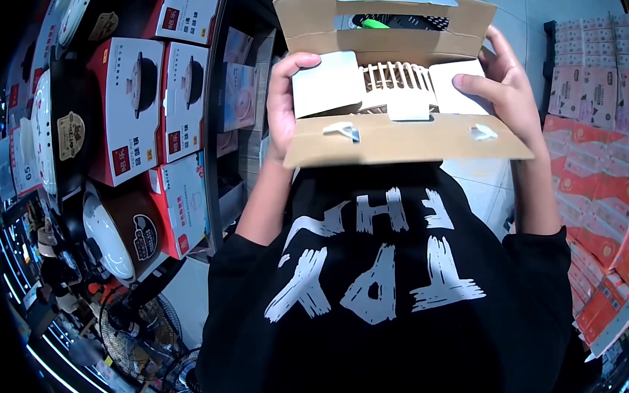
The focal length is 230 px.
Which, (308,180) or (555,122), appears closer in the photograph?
(308,180)

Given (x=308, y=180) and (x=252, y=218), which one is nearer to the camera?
(x=252, y=218)

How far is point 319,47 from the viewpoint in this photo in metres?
0.187

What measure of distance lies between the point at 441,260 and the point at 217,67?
1.922 ft

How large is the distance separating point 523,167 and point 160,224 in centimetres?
63.5

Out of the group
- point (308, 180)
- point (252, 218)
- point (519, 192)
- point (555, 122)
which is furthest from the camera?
point (555, 122)

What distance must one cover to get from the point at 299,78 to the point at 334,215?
0.167m

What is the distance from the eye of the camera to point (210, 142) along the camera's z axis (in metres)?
0.520

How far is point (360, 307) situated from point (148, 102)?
17.17 inches

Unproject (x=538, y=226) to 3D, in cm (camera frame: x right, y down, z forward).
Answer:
(30.0, 4.6, 19.8)

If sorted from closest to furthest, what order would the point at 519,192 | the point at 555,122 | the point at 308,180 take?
the point at 519,192
the point at 308,180
the point at 555,122

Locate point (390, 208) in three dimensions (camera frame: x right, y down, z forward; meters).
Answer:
(0.096, 0.015, 0.279)

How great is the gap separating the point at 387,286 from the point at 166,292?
3.099 ft

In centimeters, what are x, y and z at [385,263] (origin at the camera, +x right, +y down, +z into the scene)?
(6.8, 6.7, 21.2)

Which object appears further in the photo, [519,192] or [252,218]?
[252,218]

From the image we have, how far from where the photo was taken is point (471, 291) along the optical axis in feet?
0.516

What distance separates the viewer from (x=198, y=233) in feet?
1.766

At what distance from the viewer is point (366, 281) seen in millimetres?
198

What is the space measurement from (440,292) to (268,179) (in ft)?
0.795

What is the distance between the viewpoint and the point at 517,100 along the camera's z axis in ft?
0.439

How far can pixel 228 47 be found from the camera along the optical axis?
60.5cm

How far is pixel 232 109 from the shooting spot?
2.088ft

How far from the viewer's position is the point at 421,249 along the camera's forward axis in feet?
0.692
